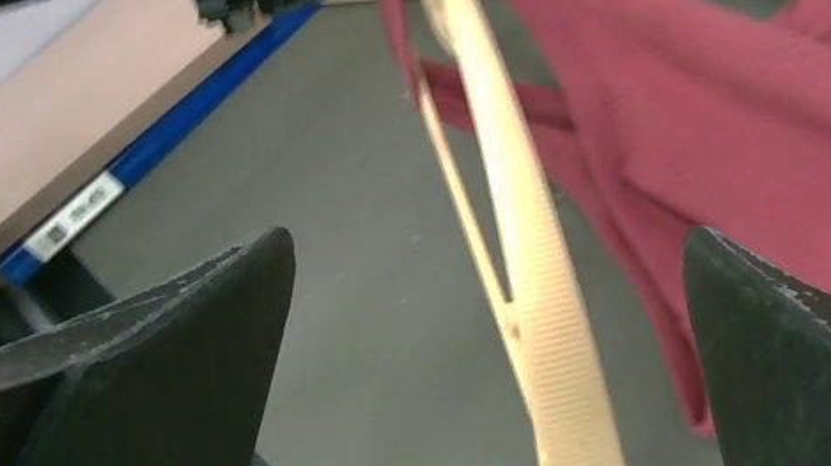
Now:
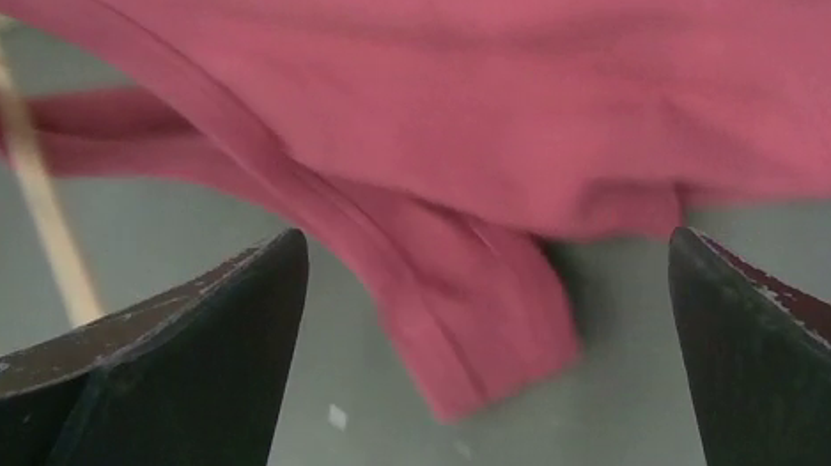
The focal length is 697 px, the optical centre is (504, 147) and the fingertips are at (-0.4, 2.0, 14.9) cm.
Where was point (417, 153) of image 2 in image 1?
[748, 206]
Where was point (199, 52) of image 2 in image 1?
[604, 65]
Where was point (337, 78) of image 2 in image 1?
[692, 119]
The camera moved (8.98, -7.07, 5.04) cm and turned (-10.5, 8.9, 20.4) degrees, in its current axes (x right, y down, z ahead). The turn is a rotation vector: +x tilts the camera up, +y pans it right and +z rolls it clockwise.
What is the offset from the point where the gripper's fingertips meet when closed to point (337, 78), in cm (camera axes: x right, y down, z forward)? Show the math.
Match in image 1: (692, 119)
Lens distortion: small
Without the rotation = (692, 119) rotated by (10.5, -8.9, -20.4) degrees = (542, -52)
Disparity in x = 542 − 337 = 205 px
Pixels from centre = 542 − 504 = 38 px
Depth = (focal length × move right − pixels from centre × move ahead) ÷ disparity = (697 × 8.98 − 38 × 5.04) ÷ 205 = (6259.06 − 191.52) ÷ 205 = 6067.54 ÷ 205 = 29.6 cm
Right of the camera = (x − centre x) × depth ÷ focal length = (337 − 504) × 29.6 ÷ 697 = -7.1 cm
Down from the camera = (y − centre y) × depth ÷ focal length = (78 − 147) × 29.6 ÷ 697 = -2.9 cm
Offset = (right, down, depth) − fingertips = (-7.1, -2.9, 29.6) − (-0.4, 2.0, 14.9) = (-6.7, -4.9, 14.7) cm
Is that point where the fingertips would close? no
